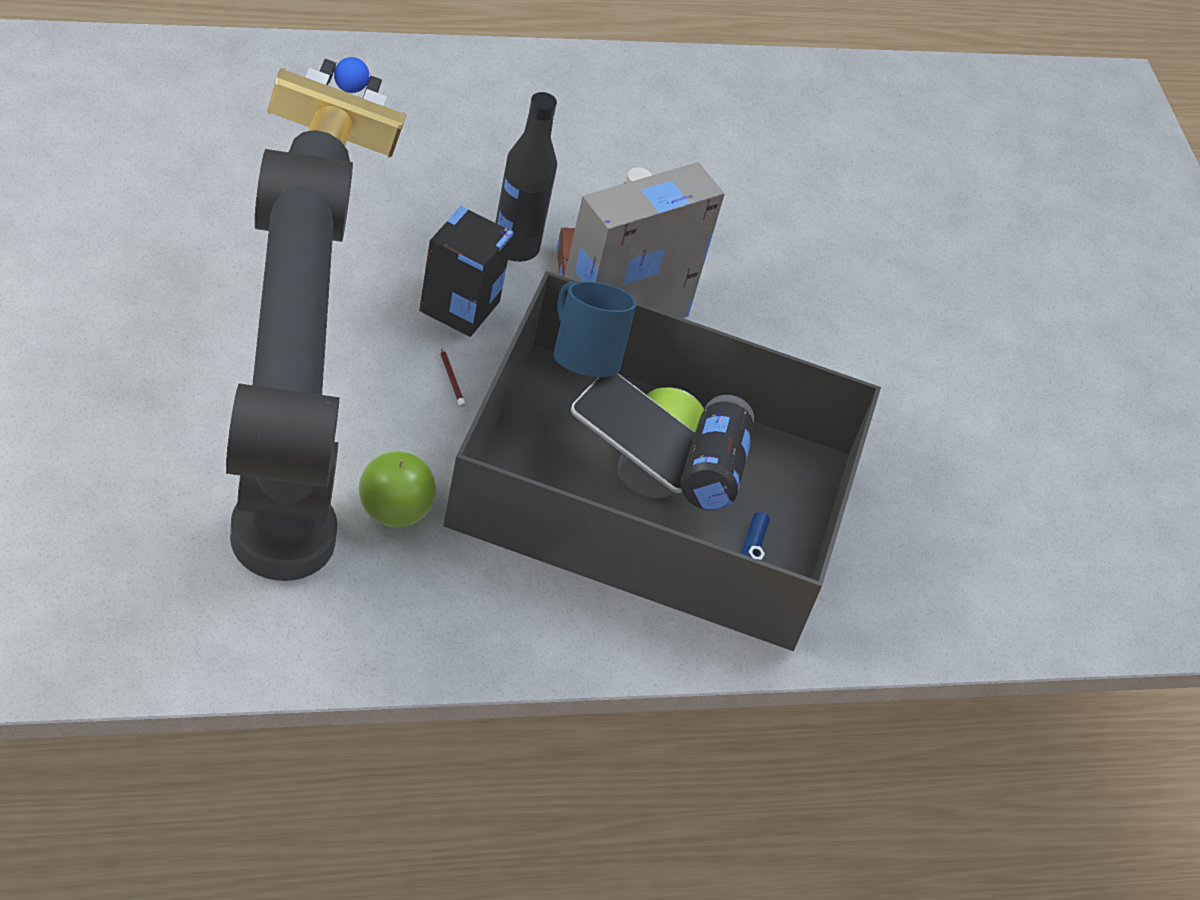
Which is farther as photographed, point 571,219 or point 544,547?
point 571,219

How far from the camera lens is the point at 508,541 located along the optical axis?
2.162 metres

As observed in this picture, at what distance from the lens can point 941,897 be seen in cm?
276.4

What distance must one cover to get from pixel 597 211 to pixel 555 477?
0.981ft

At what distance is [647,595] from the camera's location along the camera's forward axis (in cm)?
215.7

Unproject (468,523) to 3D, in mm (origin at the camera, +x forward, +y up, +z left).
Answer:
(2161, -79, 141)

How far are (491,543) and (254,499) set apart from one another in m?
0.284

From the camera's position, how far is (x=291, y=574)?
2.086 m

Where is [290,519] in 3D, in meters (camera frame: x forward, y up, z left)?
(2.051, -0.071, 0.315)

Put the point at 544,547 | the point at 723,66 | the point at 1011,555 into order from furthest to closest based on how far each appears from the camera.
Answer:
the point at 723,66
the point at 1011,555
the point at 544,547

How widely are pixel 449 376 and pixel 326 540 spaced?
300 mm

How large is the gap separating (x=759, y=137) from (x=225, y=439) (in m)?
0.882

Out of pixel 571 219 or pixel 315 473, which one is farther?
pixel 571 219

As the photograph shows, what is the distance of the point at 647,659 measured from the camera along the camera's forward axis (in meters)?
2.112

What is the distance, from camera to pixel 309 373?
1.857 metres

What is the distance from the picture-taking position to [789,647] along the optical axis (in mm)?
2148

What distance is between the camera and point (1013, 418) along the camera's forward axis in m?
2.428
